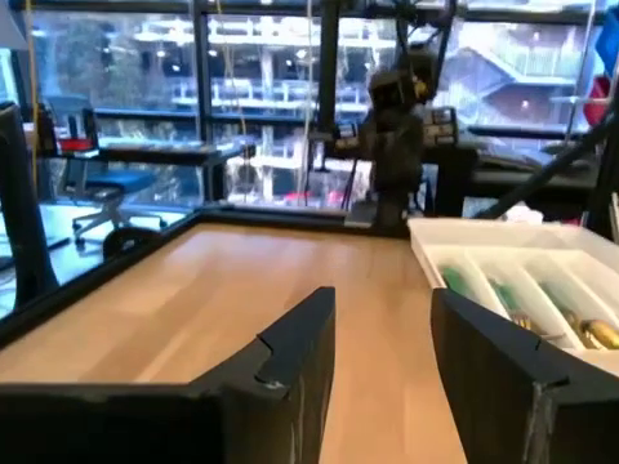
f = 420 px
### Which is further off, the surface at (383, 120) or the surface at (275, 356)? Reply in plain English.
The surface at (383, 120), it's more distant.

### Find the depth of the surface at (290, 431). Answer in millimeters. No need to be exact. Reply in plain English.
62 millimetres, roughly.

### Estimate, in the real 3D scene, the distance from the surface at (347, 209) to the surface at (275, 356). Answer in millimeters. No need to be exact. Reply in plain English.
Approximately 768 millimetres.

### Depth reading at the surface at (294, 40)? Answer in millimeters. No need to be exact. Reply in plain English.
2940 millimetres.

